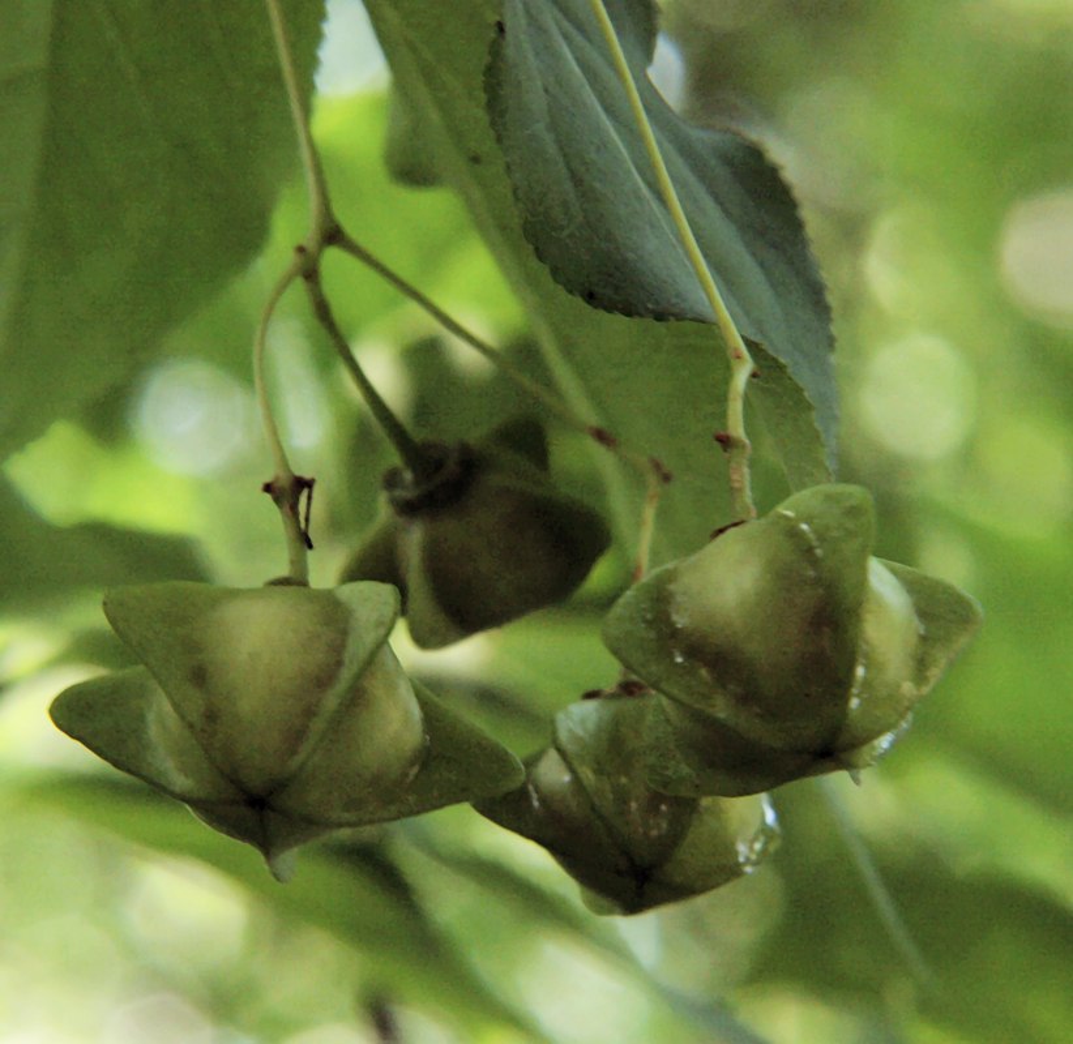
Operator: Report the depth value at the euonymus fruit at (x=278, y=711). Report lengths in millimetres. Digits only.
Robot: 89
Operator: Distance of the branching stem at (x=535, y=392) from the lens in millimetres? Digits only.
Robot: 110
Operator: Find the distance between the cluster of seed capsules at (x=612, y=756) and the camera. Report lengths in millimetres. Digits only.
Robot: 98
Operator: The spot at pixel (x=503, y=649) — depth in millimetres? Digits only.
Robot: 149
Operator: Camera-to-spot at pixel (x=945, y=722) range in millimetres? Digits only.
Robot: 147
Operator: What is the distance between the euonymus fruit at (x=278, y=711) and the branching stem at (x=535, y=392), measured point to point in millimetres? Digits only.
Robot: 26
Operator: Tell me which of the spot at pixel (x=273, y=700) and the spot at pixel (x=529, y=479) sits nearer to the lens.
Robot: spot at pixel (x=273, y=700)
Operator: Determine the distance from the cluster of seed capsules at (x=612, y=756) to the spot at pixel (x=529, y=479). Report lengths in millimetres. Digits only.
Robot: 21
